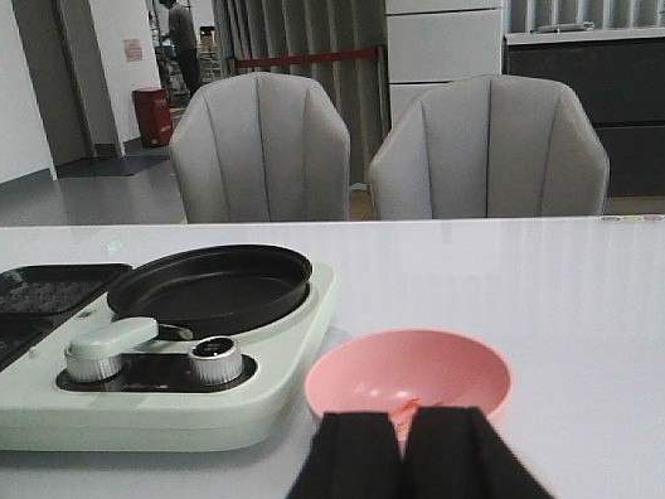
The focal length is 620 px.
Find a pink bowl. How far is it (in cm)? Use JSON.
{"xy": [384, 371], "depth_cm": 44.4}
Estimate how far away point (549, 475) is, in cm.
39.2
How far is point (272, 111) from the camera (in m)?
1.780
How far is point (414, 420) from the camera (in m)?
0.109
